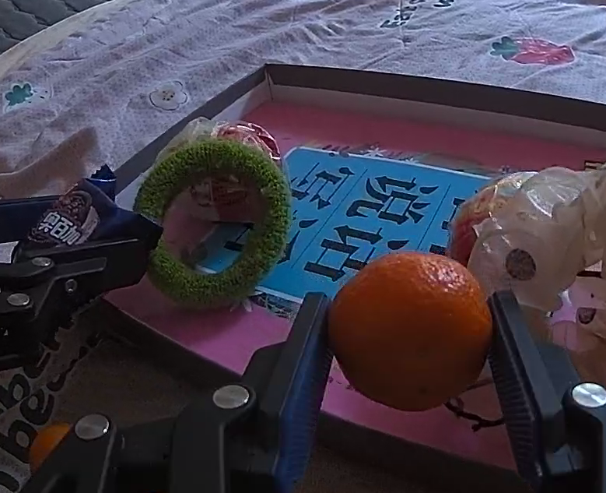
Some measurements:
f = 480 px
<question>Which of these is closer to the viewer: point (215, 85) or point (156, 45)?</question>
<answer>Point (215, 85).</answer>
<question>How much distance separates the camera from point (478, 432)?</question>
<answer>14.9 cm.</answer>
<question>Report the depth value at point (425, 337).</question>
<answer>9.8 cm.</answer>
<question>Distance from camera to point (270, 125) minus distance to point (349, 400): what is it?</question>
<answer>16.5 cm.</answer>
